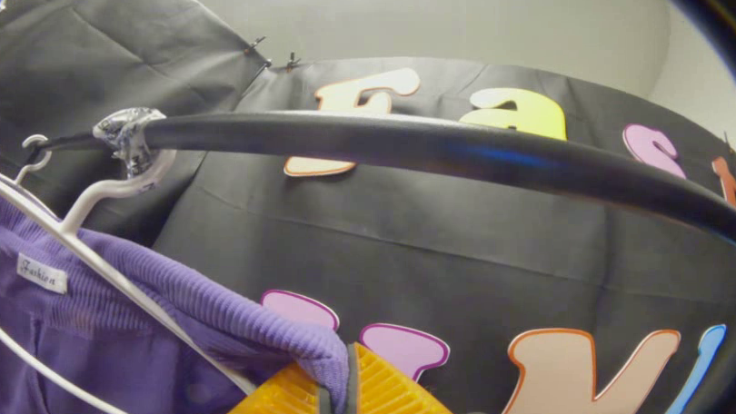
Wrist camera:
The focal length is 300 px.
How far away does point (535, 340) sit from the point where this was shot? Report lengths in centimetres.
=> 27.8 cm from the camera.
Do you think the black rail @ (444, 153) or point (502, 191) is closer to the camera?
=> The black rail @ (444, 153).
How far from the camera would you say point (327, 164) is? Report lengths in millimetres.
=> Maybe 546 mm.
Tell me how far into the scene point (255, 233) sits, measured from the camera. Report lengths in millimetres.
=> I'd say 495 mm.
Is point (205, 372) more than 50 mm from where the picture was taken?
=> Yes
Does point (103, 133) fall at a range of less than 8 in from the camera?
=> Yes
